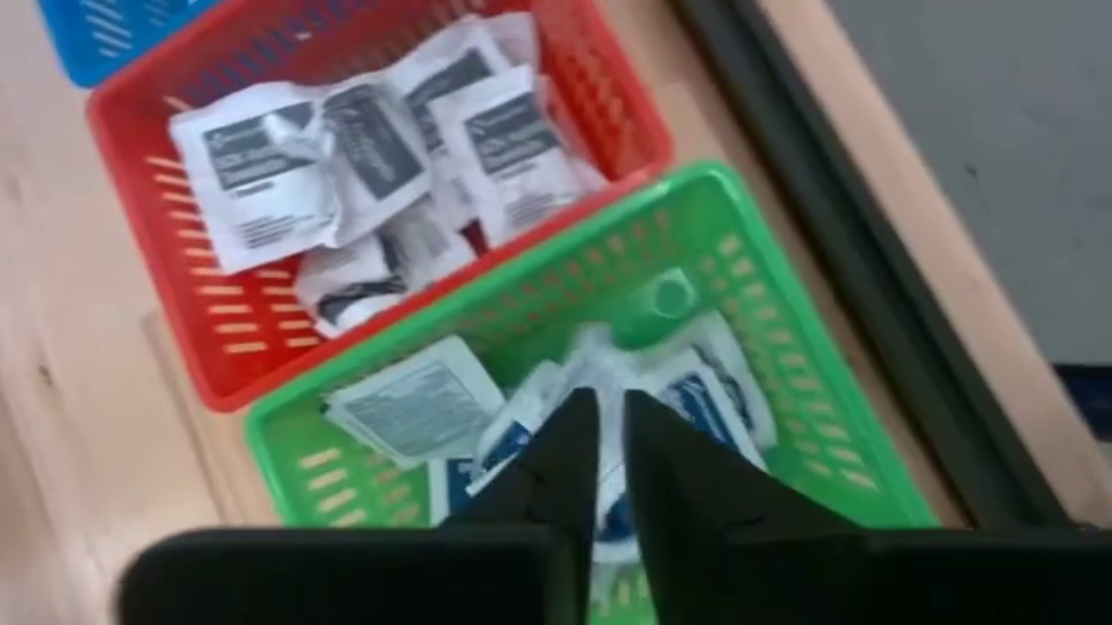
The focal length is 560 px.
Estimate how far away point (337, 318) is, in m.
0.19
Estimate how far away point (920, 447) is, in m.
0.18
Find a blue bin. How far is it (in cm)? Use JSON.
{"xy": [106, 32], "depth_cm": 19.5}
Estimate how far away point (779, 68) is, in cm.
18.0
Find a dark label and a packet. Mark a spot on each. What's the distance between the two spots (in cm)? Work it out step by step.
Dark label: at (511, 132), depth ≈ 19.2 cm
Packet: at (419, 410), depth ≈ 18.1 cm
Gap across the image ≈ 9.7 cm
Depth gap = 19.2 - 18.1 = 1.1 cm
Distance = sqrt(gap across the image^2 + depth gap^2) = sqrt(9.7^2 + 1.1^2) = 9.8 cm
